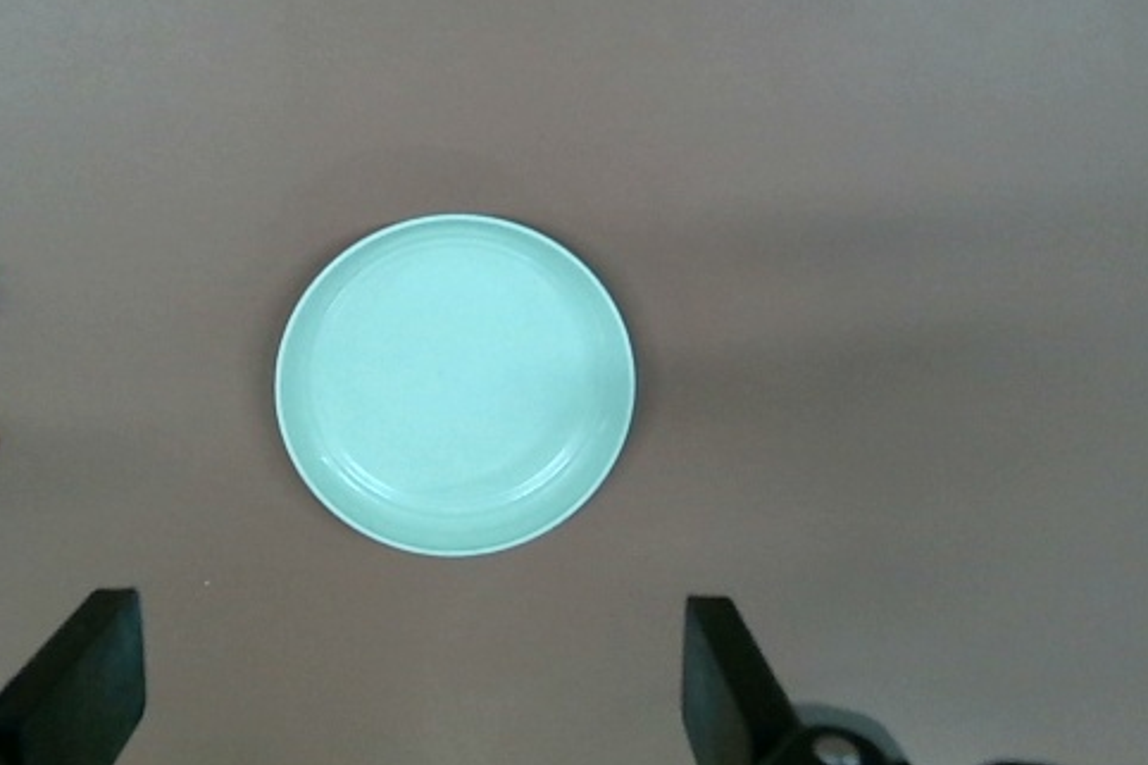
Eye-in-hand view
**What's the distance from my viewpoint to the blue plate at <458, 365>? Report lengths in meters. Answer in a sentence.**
The distance from the camera to the blue plate at <458, 365> is 0.53 meters.

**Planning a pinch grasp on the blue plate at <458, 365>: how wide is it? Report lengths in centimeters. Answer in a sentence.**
The blue plate at <458, 365> is roughly 20 centimeters across.

